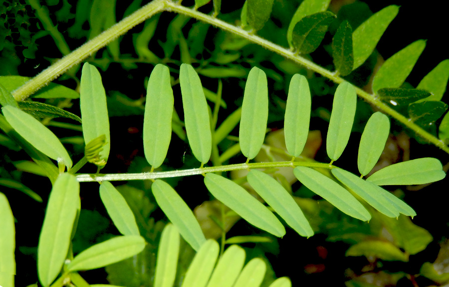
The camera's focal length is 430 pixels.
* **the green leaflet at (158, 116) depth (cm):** 9.6
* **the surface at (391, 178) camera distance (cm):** 10.6
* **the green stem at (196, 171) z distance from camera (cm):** 9.6
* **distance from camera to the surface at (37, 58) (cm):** 12.8
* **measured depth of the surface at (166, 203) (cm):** 9.3
